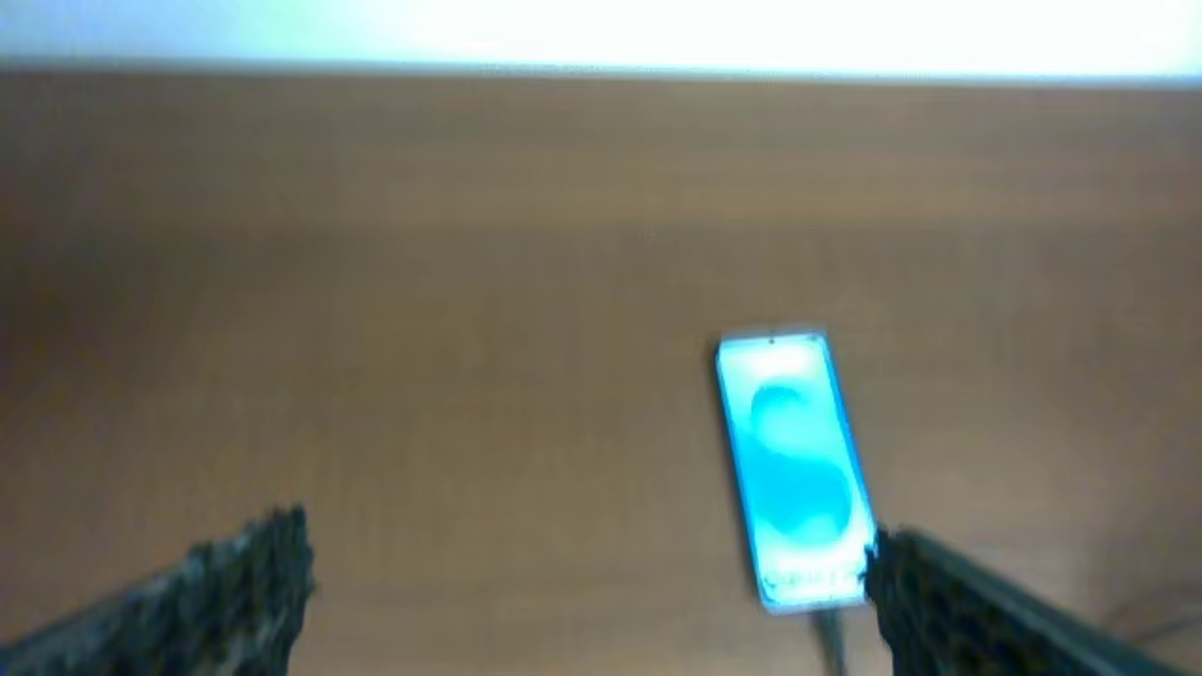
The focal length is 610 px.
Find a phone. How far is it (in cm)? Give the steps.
Location: (808, 513)
Endpoints: (774, 335), (825, 607)
Apparent size = sqrt((825 - 774)^2 + (607 - 335)^2) = 277 px
Real size: about 16.5 cm
Depth = focal length * real size / apparent size = 610 * 16.5 / 277 = 36.3 cm
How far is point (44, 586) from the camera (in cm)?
32.7
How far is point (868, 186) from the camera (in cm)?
46.2
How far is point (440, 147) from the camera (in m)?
0.455
